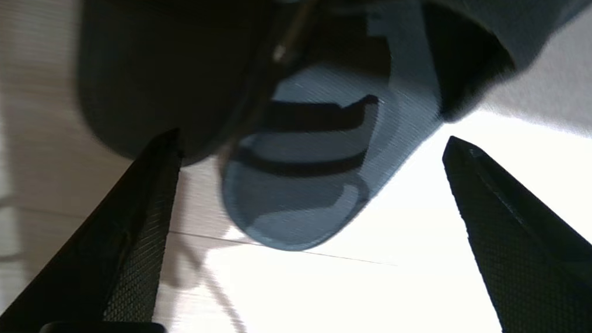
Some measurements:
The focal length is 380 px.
Need to know the nearer one: the surface at (362, 204) or the surface at (116, 163).
=> the surface at (116, 163)
